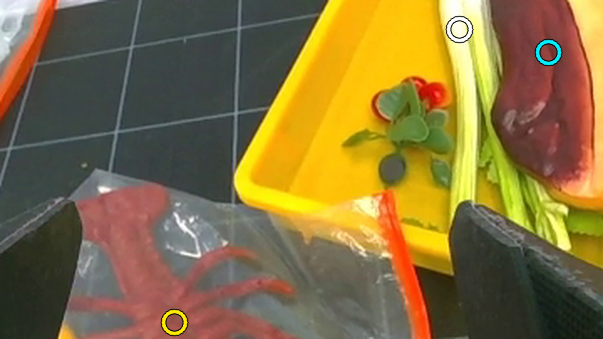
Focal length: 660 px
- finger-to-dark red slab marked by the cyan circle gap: 14.1 inches.
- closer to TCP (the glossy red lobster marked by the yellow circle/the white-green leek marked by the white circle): The glossy red lobster.
